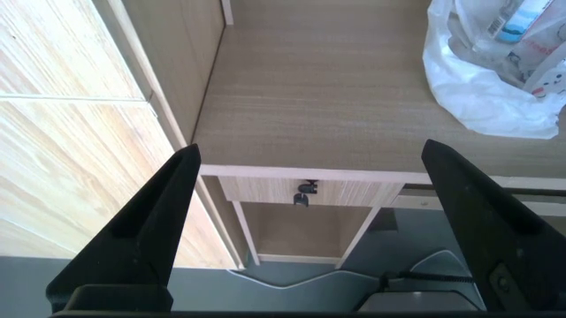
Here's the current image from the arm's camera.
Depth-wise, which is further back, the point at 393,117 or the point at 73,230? The point at 73,230 is deeper.
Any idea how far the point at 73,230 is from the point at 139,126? It comes to 51.9 cm.
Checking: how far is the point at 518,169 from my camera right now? 39.5 cm.
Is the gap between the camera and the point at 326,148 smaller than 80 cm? Yes
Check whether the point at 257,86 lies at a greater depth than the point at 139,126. Yes
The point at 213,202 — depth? 54.4 cm.
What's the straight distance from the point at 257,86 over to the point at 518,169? Around 39.2 cm, point to point.
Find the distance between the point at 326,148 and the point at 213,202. It comes to 25.3 cm.
